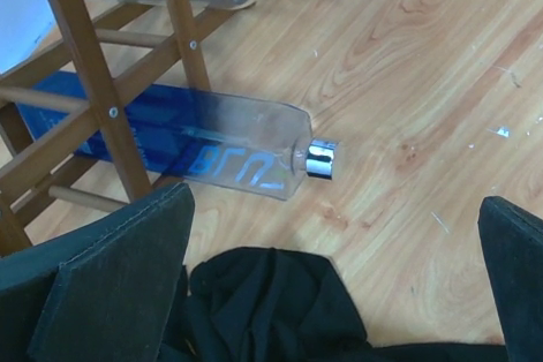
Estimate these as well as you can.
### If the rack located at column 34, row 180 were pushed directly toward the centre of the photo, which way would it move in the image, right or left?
right

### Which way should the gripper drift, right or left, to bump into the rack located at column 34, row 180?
left

